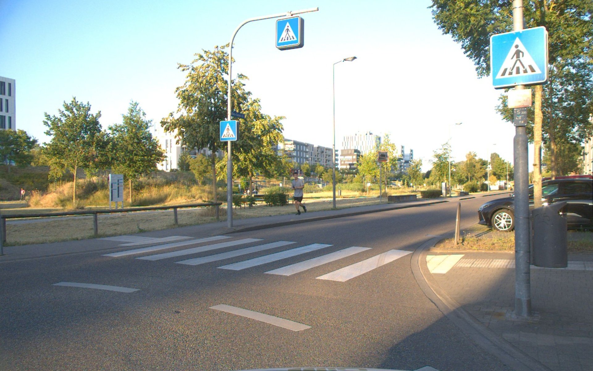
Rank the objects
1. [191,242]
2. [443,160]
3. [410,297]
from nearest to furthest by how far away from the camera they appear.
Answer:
[410,297] < [191,242] < [443,160]

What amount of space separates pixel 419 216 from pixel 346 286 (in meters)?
15.8

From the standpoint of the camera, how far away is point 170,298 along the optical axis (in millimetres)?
6691

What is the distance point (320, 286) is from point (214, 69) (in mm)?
14100

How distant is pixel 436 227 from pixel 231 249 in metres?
8.40

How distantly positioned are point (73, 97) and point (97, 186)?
1422 centimetres

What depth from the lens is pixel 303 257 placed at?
10.1 m

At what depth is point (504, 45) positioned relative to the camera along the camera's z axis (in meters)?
5.86

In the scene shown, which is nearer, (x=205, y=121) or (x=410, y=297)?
(x=410, y=297)

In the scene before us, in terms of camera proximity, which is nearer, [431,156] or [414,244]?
[414,244]

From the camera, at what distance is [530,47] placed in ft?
18.7

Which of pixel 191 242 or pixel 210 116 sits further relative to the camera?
pixel 210 116

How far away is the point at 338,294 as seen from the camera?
23.1 ft

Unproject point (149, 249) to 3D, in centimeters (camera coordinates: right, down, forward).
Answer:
(-345, 144, 1132)

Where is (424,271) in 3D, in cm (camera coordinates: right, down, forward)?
(219, 151, 888)

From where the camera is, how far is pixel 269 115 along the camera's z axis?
1276 inches

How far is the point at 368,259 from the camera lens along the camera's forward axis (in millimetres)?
9961

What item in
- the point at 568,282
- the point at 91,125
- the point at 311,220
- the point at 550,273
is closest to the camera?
the point at 568,282

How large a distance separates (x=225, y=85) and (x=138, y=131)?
923 inches

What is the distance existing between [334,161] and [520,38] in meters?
19.6

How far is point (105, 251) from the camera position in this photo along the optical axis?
11186 millimetres

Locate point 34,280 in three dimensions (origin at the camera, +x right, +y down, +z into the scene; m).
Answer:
(-4.23, 1.49, 7.91)

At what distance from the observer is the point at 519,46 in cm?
581
